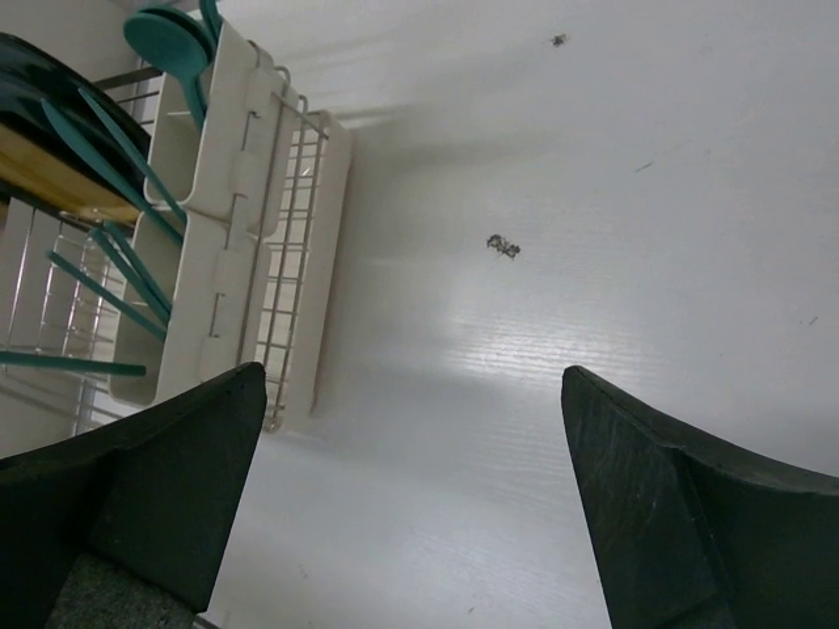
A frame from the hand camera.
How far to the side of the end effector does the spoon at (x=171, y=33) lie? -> It comes to 5.4 inches to the left.
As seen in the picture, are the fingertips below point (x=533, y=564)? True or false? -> False.
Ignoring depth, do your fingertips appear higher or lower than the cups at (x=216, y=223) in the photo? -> The fingertips are lower in the photo.
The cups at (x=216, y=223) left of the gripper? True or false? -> True.
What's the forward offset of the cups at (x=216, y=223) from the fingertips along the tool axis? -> Something like 7.2 inches.
